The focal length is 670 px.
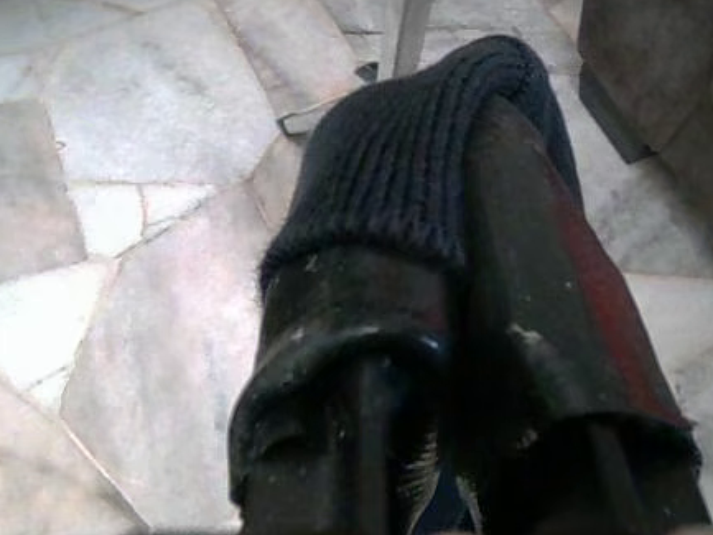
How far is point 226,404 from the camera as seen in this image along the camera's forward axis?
71.1 cm

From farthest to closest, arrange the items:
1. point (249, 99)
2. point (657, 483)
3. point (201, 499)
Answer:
point (249, 99) → point (201, 499) → point (657, 483)

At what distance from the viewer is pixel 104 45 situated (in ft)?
2.876

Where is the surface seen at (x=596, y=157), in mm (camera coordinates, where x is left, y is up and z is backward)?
(-292, 134, -786)

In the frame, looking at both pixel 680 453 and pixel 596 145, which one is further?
pixel 596 145

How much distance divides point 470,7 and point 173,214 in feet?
1.537

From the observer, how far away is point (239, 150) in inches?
31.96

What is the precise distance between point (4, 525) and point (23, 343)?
0.178 metres

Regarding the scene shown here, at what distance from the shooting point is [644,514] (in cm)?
6.6

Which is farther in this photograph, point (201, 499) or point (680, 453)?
point (201, 499)

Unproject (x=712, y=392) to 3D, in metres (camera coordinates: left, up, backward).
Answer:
(-0.378, -0.133, -0.693)

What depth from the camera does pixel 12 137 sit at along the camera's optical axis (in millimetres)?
839

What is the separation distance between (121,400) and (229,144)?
31.3 cm

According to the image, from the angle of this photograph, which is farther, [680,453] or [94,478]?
[94,478]

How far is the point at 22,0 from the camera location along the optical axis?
0.908 meters

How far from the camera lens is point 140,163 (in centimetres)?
81.5

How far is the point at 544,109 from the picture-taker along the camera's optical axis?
3.68 inches

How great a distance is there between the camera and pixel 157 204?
2.608 feet

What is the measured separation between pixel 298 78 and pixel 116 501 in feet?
1.687

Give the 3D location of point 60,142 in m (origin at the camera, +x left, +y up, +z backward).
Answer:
(0.358, 0.153, -0.832)

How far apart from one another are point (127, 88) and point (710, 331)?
75.3 cm

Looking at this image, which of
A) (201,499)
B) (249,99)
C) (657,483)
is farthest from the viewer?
(249,99)

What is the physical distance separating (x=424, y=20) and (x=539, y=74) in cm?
31.3
